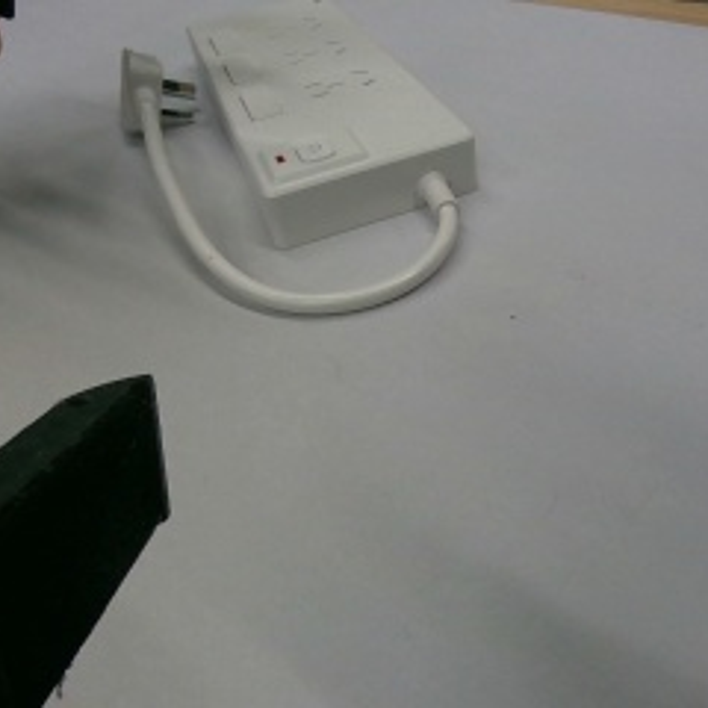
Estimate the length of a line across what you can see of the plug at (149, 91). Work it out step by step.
True span ≈ 3.5 cm
Endpoints: (122, 91), (196, 91)
Apparent span = 196 - 122 = 74 px
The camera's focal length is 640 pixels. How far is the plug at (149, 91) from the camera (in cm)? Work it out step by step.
Distance from the camera = focal length · true span / apparent span = 640 · 3.5 / 74 = 30.3 cm
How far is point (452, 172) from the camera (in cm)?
25.2
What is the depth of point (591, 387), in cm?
18.6
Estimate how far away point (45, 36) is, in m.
0.466
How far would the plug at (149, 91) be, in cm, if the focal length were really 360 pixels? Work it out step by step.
Distance from the camera = focal length · true span / apparent span = 360 · 3.5 / 74 = 17.0 cm
